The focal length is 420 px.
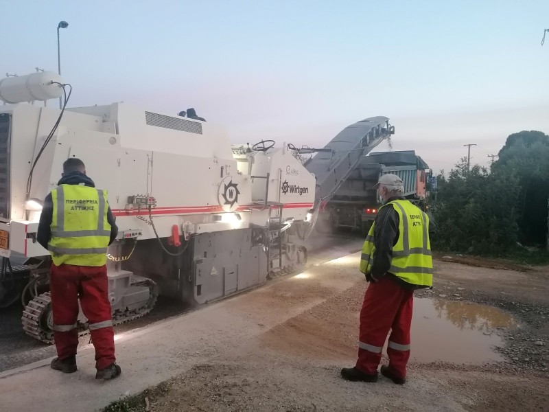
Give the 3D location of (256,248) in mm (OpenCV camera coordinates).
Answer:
(-307, 723, 7020)

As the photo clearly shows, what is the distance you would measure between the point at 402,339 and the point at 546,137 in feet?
57.9

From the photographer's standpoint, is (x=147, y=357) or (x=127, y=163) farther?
(x=127, y=163)

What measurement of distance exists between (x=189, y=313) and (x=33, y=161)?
255 cm

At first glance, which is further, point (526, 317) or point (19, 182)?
point (526, 317)

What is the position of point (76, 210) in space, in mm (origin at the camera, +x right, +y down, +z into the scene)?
(-1608, 36, 3381)

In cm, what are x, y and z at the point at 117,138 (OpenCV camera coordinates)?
(-181, -78, 478)

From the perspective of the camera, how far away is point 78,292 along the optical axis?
3.49 meters

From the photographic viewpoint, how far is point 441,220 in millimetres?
12469

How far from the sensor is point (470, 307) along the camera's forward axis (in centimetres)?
648

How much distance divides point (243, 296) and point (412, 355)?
2.57 m

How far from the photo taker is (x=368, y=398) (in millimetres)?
3174

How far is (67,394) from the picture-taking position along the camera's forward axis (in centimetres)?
308

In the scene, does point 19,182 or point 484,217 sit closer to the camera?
point 19,182

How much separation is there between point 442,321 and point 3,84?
6.43m

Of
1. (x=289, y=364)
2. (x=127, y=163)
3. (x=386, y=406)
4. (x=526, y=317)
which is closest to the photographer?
(x=386, y=406)

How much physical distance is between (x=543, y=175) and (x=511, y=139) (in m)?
9.53

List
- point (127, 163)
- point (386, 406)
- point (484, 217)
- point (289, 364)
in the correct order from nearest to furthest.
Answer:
1. point (386, 406)
2. point (289, 364)
3. point (127, 163)
4. point (484, 217)

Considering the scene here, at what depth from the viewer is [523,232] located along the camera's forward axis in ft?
39.2

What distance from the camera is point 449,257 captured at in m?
10.9

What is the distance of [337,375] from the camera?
3613mm

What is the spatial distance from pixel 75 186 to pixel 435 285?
6435mm

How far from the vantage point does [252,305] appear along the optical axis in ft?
19.0
